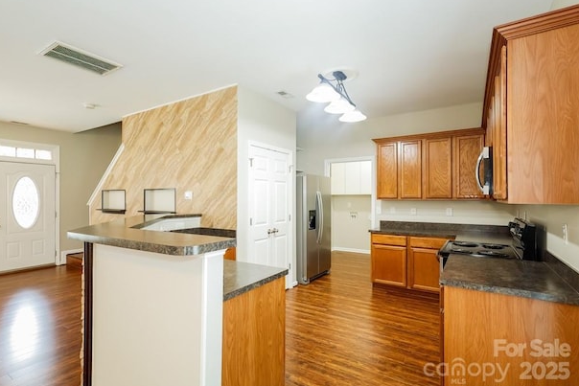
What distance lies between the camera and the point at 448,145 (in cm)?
423

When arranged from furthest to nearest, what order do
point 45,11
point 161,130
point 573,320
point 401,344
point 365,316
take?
1. point 161,130
2. point 365,316
3. point 401,344
4. point 45,11
5. point 573,320

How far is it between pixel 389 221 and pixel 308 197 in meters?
1.40

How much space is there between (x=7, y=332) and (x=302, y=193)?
3731mm

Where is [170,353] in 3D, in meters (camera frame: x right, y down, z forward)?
(-0.52, 0.70, 1.31)

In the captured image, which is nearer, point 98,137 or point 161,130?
point 161,130

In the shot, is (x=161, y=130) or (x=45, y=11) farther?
(x=161, y=130)

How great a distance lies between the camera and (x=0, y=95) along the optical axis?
3889mm

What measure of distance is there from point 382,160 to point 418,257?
154 centimetres

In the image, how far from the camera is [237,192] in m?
3.61

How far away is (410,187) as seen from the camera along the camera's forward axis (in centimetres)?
451

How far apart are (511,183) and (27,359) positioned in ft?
12.2

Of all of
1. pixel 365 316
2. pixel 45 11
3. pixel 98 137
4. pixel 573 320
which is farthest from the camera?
pixel 98 137

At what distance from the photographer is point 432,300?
3.89 meters

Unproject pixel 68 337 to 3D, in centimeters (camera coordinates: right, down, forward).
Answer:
(-211, 138, 284)

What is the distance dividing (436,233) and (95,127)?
6463mm

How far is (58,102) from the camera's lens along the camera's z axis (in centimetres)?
424

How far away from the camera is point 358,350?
8.62 ft

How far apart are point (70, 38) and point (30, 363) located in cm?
270

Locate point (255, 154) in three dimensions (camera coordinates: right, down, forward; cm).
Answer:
(-45, -50, 391)

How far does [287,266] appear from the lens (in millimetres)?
4464

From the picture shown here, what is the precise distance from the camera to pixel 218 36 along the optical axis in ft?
8.35

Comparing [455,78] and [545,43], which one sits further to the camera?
[455,78]
